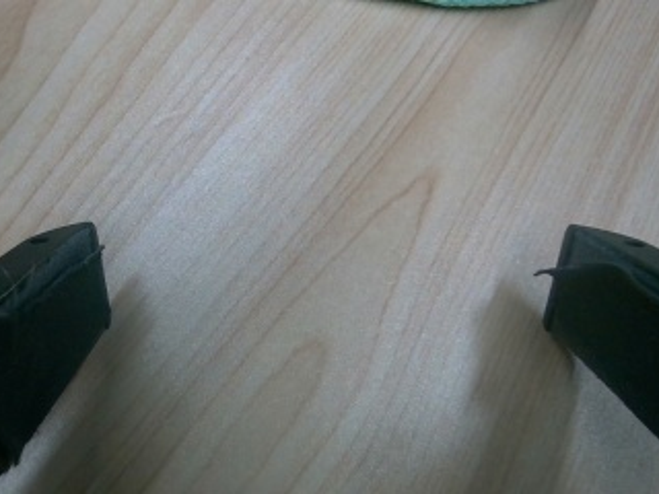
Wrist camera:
Measured from the camera, the spot at pixel 616,457 is 90 millimeters away.
The camera's distance to the spot at pixel 112,77 comes out to 116 millimeters.
The range from the camera to the spot at pixel 513,332 is 98 millimeters.
